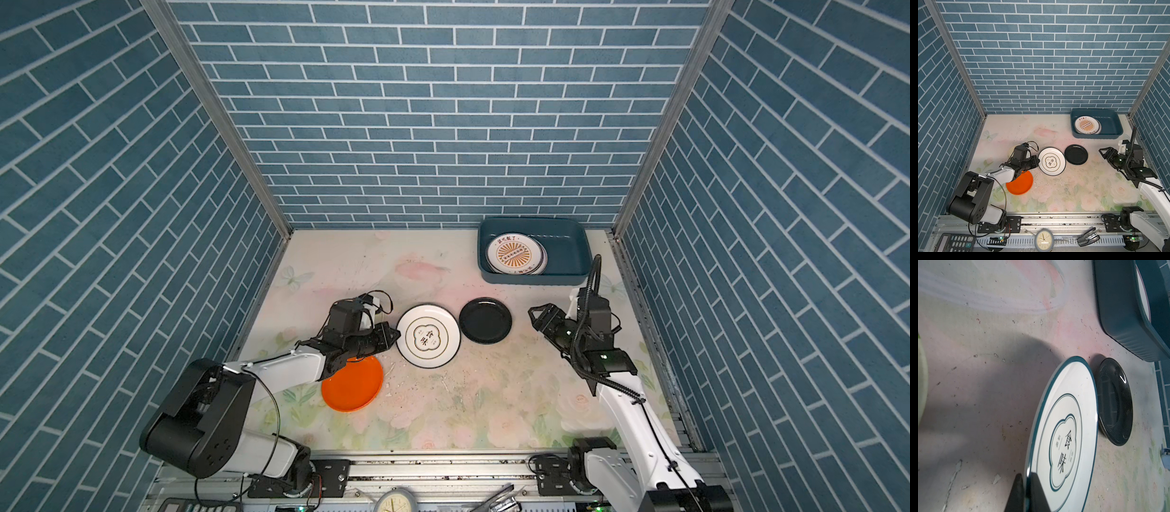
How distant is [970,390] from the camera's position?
116 millimetres

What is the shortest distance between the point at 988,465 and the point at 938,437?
0.05 meters

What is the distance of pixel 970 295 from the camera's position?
0.13 m

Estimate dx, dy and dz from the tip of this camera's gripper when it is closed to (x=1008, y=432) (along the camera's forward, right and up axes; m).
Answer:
(0.047, -0.023, 0.014)

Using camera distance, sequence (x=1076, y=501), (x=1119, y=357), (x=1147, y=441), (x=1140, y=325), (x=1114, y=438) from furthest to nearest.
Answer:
(x=1147, y=441) > (x=1119, y=357) > (x=1140, y=325) > (x=1114, y=438) > (x=1076, y=501)

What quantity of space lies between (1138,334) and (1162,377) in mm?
488

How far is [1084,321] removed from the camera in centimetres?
28.1

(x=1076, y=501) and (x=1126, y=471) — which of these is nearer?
(x=1076, y=501)

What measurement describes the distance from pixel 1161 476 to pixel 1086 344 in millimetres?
500

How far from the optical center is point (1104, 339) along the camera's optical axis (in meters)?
0.33

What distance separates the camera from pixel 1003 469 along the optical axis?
124 mm

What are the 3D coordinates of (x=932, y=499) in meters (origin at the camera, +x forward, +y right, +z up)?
(0.084, -0.078, -0.074)

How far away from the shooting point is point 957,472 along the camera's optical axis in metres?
0.10

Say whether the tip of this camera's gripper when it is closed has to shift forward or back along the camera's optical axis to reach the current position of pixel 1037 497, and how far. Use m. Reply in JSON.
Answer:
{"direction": "back", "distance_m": 0.022}

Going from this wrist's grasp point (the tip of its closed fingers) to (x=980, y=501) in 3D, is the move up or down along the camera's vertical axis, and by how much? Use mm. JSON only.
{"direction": "down", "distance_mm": 32}

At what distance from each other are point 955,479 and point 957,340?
0.347 feet

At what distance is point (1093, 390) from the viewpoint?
0.654 ft

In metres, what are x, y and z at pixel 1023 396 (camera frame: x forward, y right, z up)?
(0.157, -0.025, -0.012)

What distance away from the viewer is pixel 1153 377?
1.955 ft

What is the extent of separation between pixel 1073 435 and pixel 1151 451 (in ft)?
1.34

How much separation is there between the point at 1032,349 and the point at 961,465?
0.14 metres

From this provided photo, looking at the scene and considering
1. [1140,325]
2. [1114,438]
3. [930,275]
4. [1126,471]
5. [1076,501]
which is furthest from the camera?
[1126,471]

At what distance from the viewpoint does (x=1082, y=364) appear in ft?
0.53

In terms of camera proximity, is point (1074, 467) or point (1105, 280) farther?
point (1105, 280)

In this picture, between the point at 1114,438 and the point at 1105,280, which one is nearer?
the point at 1114,438

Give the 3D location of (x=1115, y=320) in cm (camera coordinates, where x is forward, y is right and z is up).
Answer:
(30.1, 13.3, 11.5)

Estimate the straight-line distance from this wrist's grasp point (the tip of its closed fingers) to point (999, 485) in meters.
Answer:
0.05
